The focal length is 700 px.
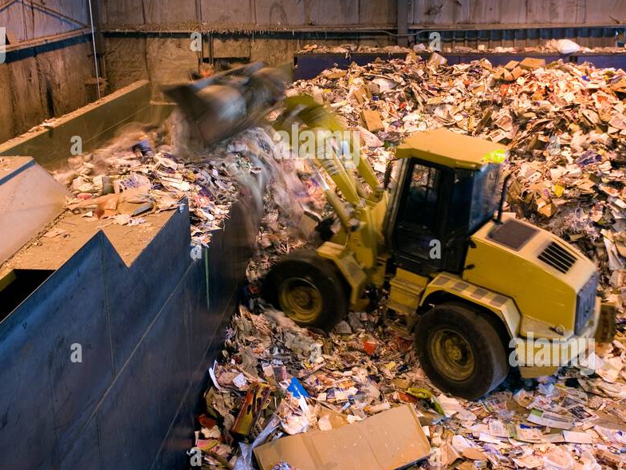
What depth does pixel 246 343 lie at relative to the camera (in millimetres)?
6814

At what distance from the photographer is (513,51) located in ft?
37.6

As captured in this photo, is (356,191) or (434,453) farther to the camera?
(356,191)

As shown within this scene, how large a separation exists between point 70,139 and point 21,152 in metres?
1.08

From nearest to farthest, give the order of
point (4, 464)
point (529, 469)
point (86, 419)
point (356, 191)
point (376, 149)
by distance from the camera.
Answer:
point (4, 464) → point (86, 419) → point (529, 469) → point (356, 191) → point (376, 149)

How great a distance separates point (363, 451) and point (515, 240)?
2201 millimetres

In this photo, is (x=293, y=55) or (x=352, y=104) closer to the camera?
(x=352, y=104)

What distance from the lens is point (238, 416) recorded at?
5776 millimetres

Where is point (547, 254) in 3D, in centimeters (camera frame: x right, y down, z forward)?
(202, 16, 602)

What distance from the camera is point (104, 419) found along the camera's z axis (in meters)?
3.89

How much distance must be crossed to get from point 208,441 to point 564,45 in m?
9.40

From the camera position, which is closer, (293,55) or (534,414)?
(534,414)

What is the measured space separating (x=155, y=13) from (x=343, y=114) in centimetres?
460

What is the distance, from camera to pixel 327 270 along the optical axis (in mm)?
6761

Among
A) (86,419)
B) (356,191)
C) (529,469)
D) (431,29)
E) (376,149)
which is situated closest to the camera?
(86,419)

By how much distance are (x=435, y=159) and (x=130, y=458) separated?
10.9 ft

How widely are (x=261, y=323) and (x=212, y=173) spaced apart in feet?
5.21

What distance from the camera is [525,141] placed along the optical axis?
9424 mm

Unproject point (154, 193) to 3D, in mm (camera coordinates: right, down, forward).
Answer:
(-1314, -347, 5778)

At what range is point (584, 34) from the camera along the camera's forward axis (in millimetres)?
12190

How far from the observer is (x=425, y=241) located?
6.32 metres

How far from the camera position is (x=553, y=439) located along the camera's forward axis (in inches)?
229

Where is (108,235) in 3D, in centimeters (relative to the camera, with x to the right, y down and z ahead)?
(-140, 0, 481)
